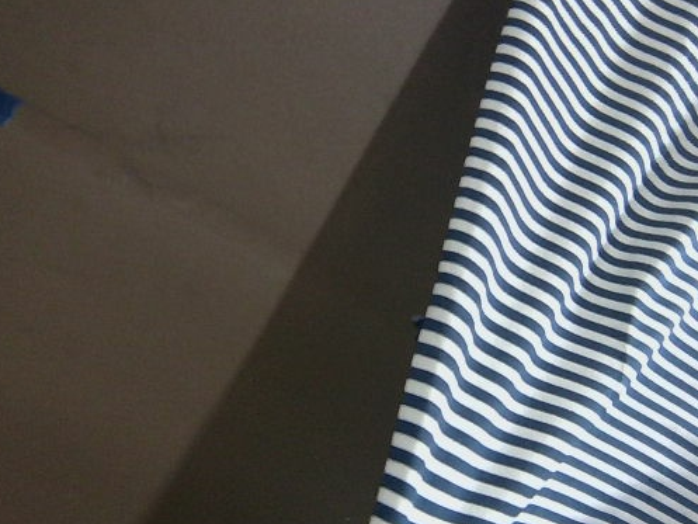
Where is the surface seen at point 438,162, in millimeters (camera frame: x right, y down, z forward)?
(31, -35, 229)

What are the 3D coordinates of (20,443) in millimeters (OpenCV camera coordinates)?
(-104, 57, 203)

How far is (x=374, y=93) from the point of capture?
0.223 meters

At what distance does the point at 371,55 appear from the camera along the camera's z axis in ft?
0.729

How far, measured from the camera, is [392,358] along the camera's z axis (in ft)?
0.753

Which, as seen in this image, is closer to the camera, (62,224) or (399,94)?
(62,224)

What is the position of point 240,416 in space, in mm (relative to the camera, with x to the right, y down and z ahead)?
(-36, 52, 219)

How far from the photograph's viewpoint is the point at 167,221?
0.211 metres

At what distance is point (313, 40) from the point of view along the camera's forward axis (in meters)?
0.219

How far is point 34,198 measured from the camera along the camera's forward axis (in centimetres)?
20.2

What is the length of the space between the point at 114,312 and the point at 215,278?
3.4cm

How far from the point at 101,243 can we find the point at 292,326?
0.068 meters

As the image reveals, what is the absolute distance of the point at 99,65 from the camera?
206mm

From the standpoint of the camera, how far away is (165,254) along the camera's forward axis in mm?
211

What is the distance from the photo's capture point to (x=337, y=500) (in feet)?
0.748

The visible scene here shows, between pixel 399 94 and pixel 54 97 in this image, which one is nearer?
pixel 54 97

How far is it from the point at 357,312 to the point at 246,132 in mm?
71

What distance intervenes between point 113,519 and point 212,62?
0.153 meters

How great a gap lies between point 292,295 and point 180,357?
42 mm

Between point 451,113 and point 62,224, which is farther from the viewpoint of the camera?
point 451,113

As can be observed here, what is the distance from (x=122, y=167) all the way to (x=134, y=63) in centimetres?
3.3
